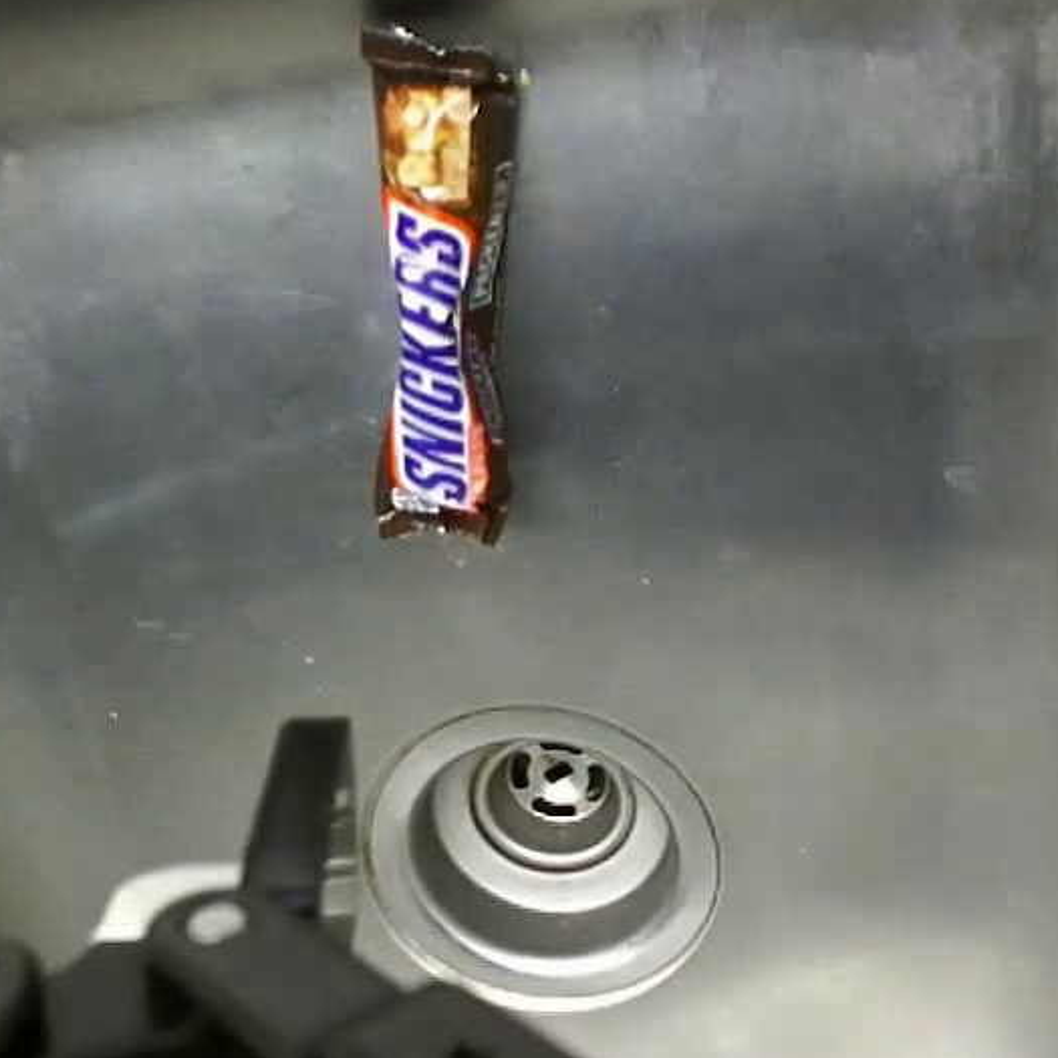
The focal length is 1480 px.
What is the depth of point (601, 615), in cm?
41.0
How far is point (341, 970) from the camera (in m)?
0.108
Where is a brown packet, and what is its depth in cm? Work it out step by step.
Position in the image: (442, 297)
Edge pixels: (441, 45), (441, 531)
Span in pixels = 531 - 45 = 486 px
True span ≈ 12.1 cm
Depth = focal length * true span / span in pixels = 1480 * 12.1 / 486 = 36.8 cm
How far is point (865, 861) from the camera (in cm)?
43.1
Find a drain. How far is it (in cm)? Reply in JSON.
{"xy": [543, 861], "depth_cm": 46.6}
